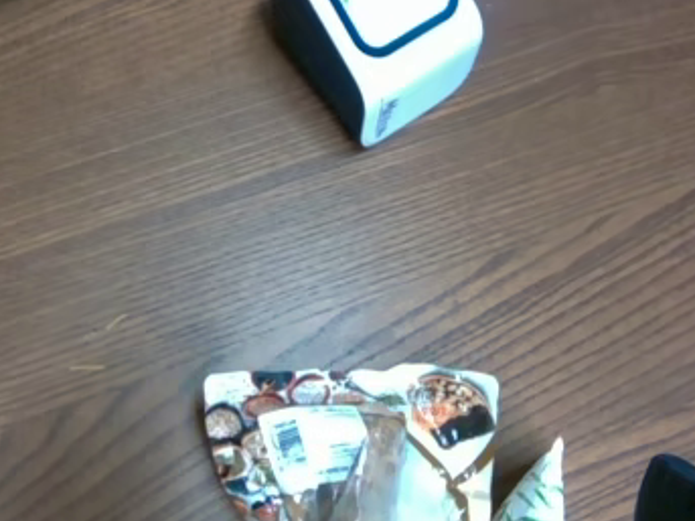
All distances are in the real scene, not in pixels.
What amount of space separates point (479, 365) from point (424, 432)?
6.6 cm

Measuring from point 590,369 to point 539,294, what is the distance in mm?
51

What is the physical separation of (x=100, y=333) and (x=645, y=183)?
34.9cm

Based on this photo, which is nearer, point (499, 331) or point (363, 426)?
point (363, 426)

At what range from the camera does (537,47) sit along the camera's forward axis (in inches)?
17.95

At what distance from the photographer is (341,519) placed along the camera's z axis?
11.98 inches

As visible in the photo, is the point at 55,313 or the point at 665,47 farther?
the point at 665,47

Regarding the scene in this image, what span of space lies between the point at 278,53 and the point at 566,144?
0.194m

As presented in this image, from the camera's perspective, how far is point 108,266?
36.0cm

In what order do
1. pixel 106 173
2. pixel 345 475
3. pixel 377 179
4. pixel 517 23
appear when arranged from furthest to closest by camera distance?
1. pixel 517 23
2. pixel 377 179
3. pixel 106 173
4. pixel 345 475

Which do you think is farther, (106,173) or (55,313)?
(106,173)

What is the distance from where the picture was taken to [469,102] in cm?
43.4

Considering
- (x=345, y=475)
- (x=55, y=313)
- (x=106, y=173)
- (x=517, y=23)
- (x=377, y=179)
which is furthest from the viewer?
(x=517, y=23)

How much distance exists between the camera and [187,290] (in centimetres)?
36.5

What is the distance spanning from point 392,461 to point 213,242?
155 millimetres

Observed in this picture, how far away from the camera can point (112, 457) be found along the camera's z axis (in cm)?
33.3

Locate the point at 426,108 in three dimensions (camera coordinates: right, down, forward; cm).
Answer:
(4.8, -9.4, 41.6)

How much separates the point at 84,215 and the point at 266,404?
0.507 ft

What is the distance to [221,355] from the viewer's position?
359 millimetres

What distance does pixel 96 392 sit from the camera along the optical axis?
1.117 feet

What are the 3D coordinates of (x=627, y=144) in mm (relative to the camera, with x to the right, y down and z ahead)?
(180, -75, 448)

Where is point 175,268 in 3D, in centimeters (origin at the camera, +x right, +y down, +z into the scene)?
(-9.9, 0.5, 36.7)

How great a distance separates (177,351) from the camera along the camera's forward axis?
35.4 cm
